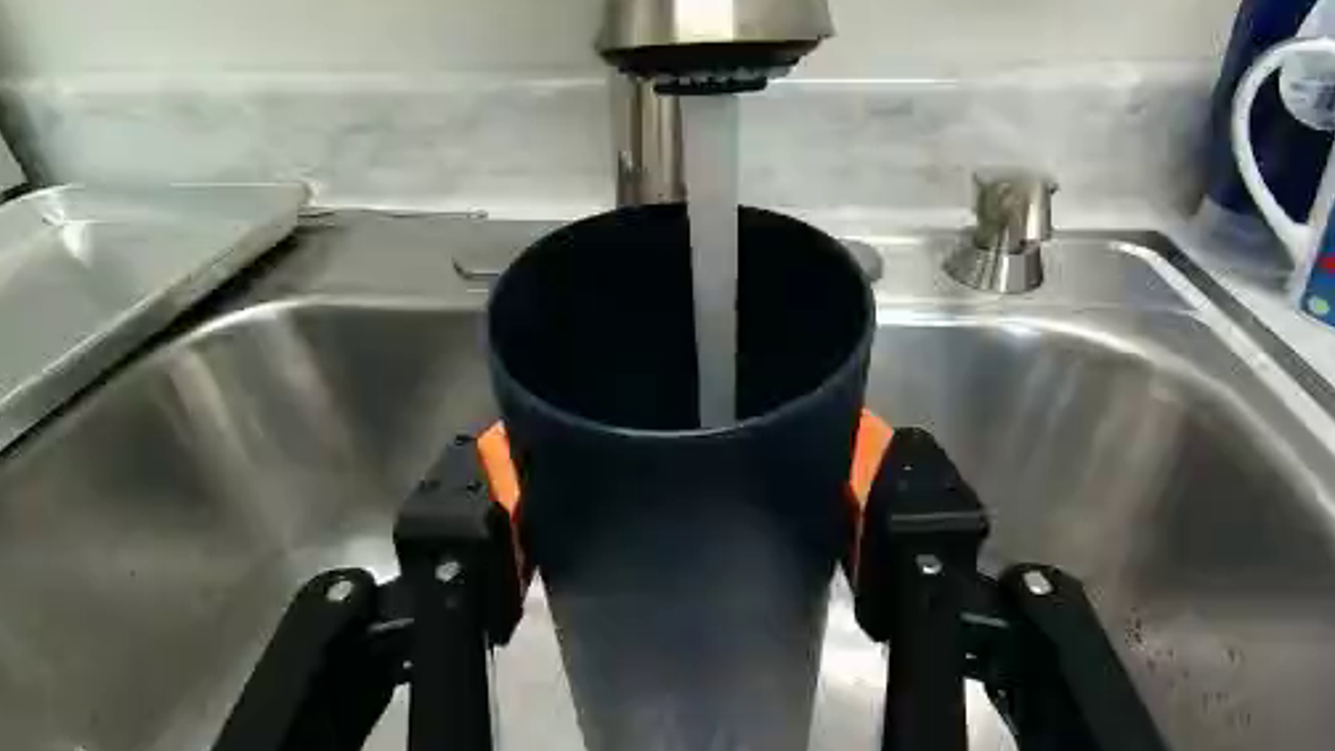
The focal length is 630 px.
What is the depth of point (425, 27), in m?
0.436
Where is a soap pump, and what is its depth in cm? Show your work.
Pixel: (1004, 226)
Edges: (989, 290), (1013, 167)
Apparent span = √((1013 - 989)² + (290 - 167)²) = 125 px
Real span ≈ 6.7 cm
Distance from the camera = focal length · real span / apparent span = 630 · 6.7 / 125 = 33.8 cm
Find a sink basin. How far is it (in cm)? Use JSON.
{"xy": [1084, 508], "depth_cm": 33.5}
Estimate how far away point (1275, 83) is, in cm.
31.2
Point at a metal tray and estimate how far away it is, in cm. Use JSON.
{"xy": [62, 295], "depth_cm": 38.7}
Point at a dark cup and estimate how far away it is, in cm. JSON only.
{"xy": [672, 614], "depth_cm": 11.2}
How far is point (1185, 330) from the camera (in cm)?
31.7
